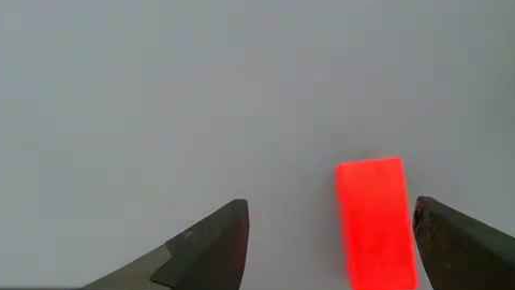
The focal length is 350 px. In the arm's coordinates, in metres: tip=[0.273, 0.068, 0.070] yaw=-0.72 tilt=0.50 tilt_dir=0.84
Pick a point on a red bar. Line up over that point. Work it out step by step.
Red bar: pixel (376, 226)
Going straight down, the gripper lands at: (317, 215)
Offset right in the image ≈ 0.025 m
Offset up in the image ≈ -0.004 m
Image right, in the arm's axes = (cos(yaw), sin(yaw)) = (cos(-0.72), sin(-0.72)) = (0.752, -0.659)
Image up, in the arm's axes = (-sin(yaw), cos(yaw)) = (0.659, 0.752)
Move = offset right * image right + offset up * image up = 0.025 * (0.752, -0.659) + (-0.004) * (0.659, 0.752) = (0.016, -0.019) m
New position = tip + move = (0.273, 0.068) + (0.016, -0.019) = (0.289, 0.049) m
Length of the move = sqrt(0.016^2 + (-0.019)^2) = 0.025 m
Lined up to begin with (within 0.02 m)? 0.025 >= 0.02, so no
